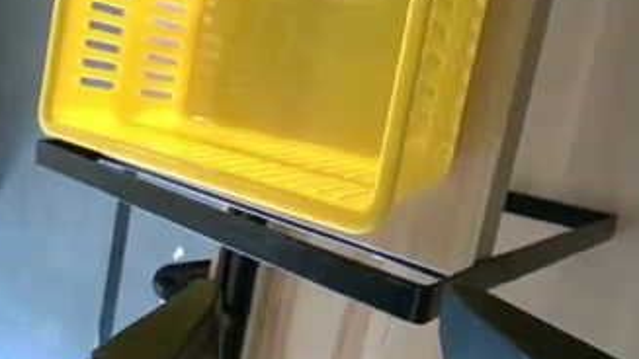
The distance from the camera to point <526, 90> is 7.4 inches.
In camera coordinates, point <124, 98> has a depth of 9.8 inches.
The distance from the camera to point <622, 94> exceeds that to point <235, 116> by 2.1 inches.
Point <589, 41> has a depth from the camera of 12.3 inches.
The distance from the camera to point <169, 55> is 10.2 inches.
